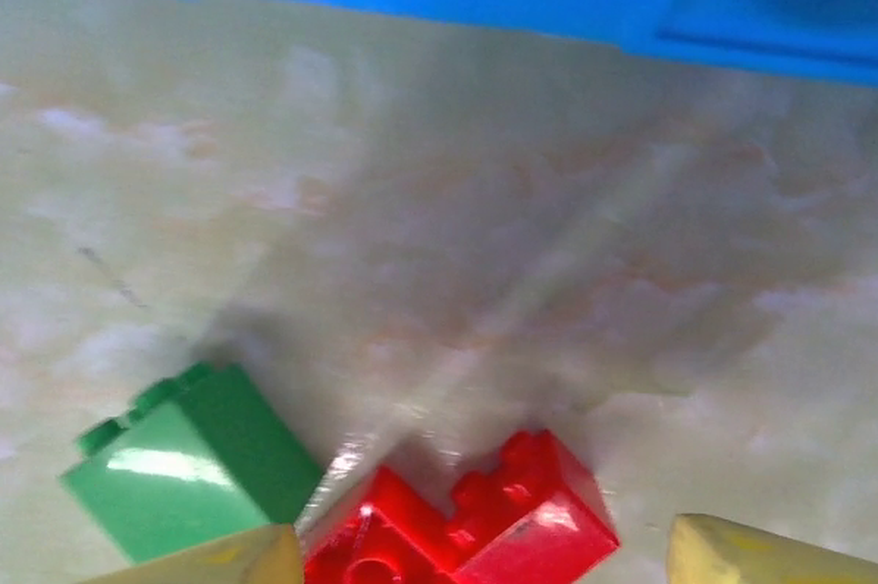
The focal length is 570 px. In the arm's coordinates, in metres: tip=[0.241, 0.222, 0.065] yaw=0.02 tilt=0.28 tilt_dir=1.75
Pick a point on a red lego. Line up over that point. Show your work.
Red lego: pixel (530, 527)
Spot straight below the gripper: (492, 433)
Offset right in the image ≈ 0.009 m
Offset up in the image ≈ -0.010 m
Image right, in the arm's axes = (cos(yaw), sin(yaw)) = (cos(0.02), sin(0.02)) = (1.000, 0.020)
Image up, in the arm's axes = (-sin(yaw), cos(yaw)) = (-0.020, 1.000)
Move = offset right * image right + offset up * image up = 0.009 * (1.000, 0.020) + (-0.010) * (-0.020, 1.000) = (0.009, -0.010) m
Target = tip + move = (0.241, 0.222) + (0.009, -0.010) = (0.250, 0.212) m
Length of the move = sqrt(0.009^2 + (-0.010)^2) = 0.013 m
Lined up to begin with (within 0.02 m)? 0.013 < 0.02, so yes
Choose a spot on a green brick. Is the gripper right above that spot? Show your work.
Green brick: pixel (200, 465)
Spot straight below the gripper: (492, 433)
Offset right in the image ≈ -0.059 m
Offset up in the image ≈ 0.005 m (measured parallel to the ground, though from here the point appears below the landing spot)
Image right, in the arm's axes = (cos(yaw), sin(yaw)) = (cos(0.02), sin(0.02)) = (1.000, 0.020)
Image up, in the arm's axes = (-sin(yaw), cos(yaw)) = (-0.020, 1.000)
Move = offset right * image right + offset up * image up = -0.059 * (1.000, 0.020) + 0.005 * (-0.020, 1.000) = (-0.059, 0.004) m
Target = tip + move = (0.241, 0.222) + (-0.059, 0.004) = (0.182, 0.226) m
Length of the move = sqrt((-0.059)^2 + 0.004^2) = 0.059 m
Lined up (within 0.02 m)? 0.059 >= 0.02, so no
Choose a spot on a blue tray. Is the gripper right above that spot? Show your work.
Blue tray: pixel (843, 25)
Spot straight below the gripper: (492, 433)
Offset right in the image ≈ 0.059 m
Offset up in the image ≈ 0.082 m
Image right, in the arm's axes = (cos(yaw), sin(yaw)) = (cos(0.02), sin(0.02)) = (1.000, 0.020)
Image up, in the arm's axes = (-sin(yaw), cos(yaw)) = (-0.020, 1.000)
Move = offset right * image right + offset up * image up = 0.059 * (1.000, 0.020) + 0.082 * (-0.020, 1.000) = (0.057, 0.083) m
Target = tip + move = (0.241, 0.222) + (0.057, 0.083) = (0.298, 0.305) m
Length of the move = sqrt(0.057^2 + 0.083^2) = 0.101 m
Lined up (within 0.02 m)? 0.101 >= 0.02, so no
